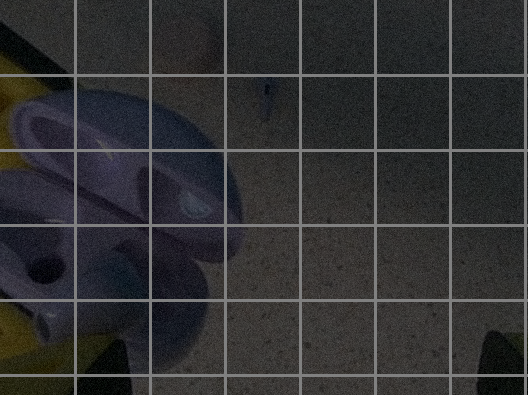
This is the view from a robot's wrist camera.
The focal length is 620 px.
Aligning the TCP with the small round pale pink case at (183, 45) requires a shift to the left.
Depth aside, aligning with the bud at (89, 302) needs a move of 0.032 m to the left and 0.009 m up.
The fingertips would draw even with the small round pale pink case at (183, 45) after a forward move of 0.351 m.
